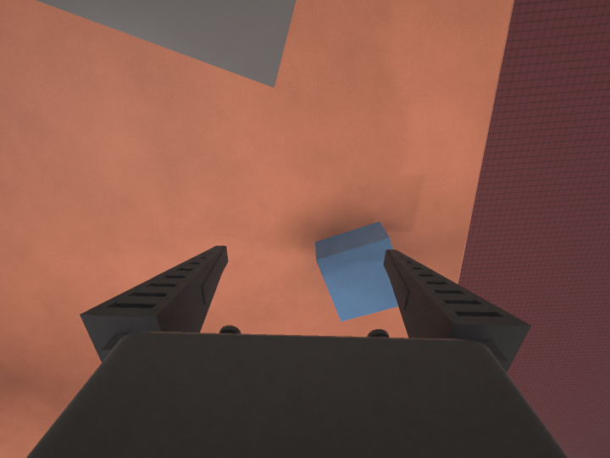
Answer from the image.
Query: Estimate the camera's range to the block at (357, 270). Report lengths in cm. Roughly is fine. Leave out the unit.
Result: 14
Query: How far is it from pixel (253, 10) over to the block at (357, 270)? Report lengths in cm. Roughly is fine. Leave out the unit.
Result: 13
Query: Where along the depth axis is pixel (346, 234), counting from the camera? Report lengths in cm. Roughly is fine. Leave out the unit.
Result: 15
